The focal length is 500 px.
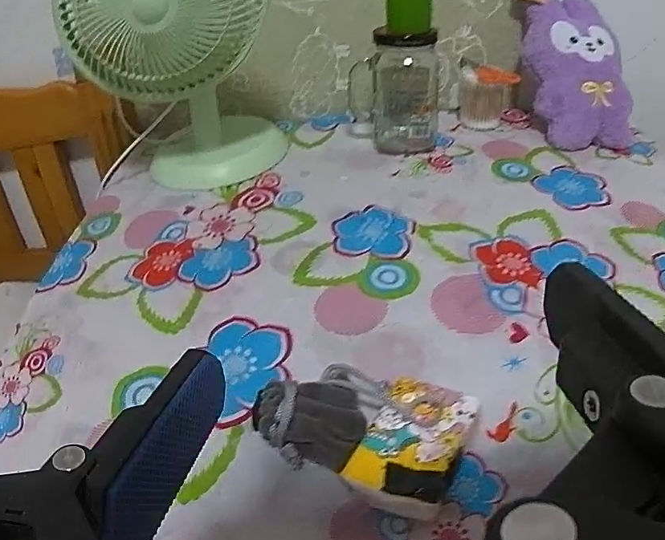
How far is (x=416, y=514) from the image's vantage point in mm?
222

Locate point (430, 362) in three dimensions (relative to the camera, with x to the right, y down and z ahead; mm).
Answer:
(62, 61, 313)

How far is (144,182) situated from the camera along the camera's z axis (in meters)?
0.549

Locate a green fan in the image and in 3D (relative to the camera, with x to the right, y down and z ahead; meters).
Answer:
(165,22), at (-0.154, -0.206, 0.374)

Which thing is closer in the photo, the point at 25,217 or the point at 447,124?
the point at 447,124

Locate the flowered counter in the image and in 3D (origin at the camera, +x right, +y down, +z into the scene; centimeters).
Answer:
[341,263], at (0.7, -0.5, 40.4)

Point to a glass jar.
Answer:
(405, 95)

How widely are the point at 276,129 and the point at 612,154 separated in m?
0.415

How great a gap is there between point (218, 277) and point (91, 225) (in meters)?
0.191

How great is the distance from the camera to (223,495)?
25.2cm

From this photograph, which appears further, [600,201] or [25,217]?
[25,217]

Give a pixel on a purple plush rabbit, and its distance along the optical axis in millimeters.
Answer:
(582, 71), 498 millimeters

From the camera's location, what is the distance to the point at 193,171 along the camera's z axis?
52.5 cm

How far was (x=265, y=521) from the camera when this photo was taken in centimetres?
23.8

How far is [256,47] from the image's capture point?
1.993 feet

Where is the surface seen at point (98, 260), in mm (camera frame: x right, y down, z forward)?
(-225, -4, 435)

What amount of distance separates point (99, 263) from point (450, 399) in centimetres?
33.9

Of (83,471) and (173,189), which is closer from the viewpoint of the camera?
(83,471)

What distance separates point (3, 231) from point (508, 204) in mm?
822

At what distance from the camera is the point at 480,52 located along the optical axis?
606mm

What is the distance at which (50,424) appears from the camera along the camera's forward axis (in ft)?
0.954
